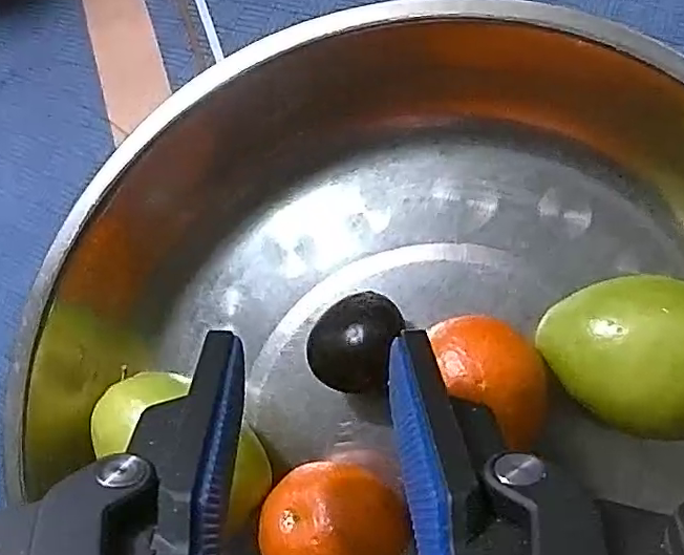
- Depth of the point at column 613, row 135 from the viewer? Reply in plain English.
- Seen from the camera, the point at column 613, row 135 lies at a depth of 162 millimeters.
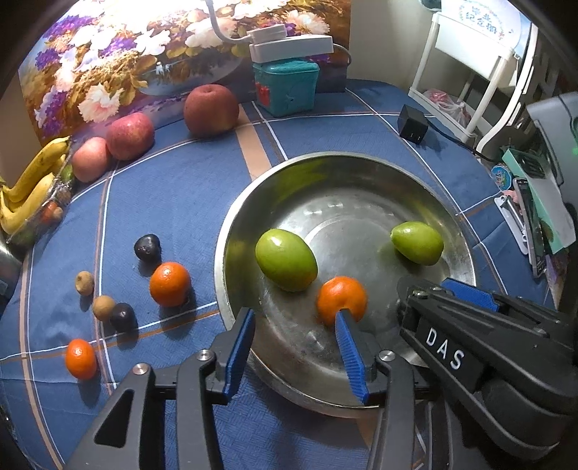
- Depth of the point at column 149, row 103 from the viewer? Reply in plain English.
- Seen from the camera, the point at column 149, row 103 lies at a depth of 238 millimeters.
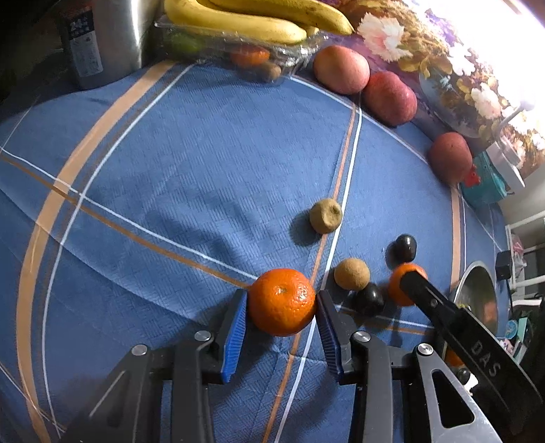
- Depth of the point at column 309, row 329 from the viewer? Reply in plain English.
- Seen from the camera, the point at column 309, row 329 lies at a depth of 140 millimeters.
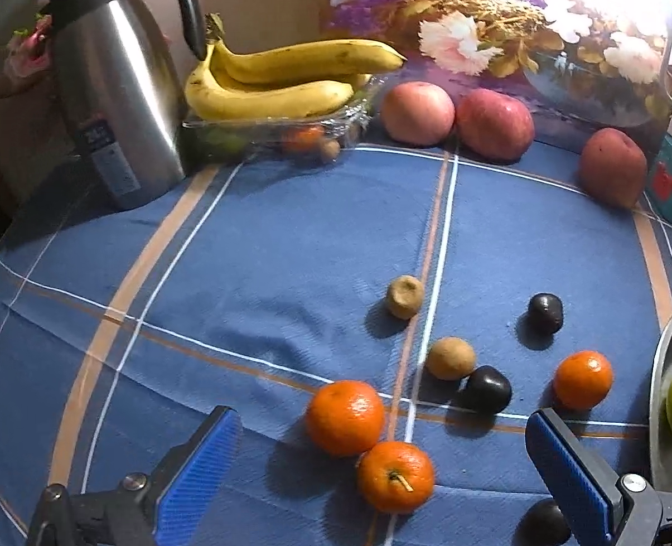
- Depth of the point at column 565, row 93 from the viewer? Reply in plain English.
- Seen from the camera, the point at column 565, row 93 lies at a depth of 278 millimeters.
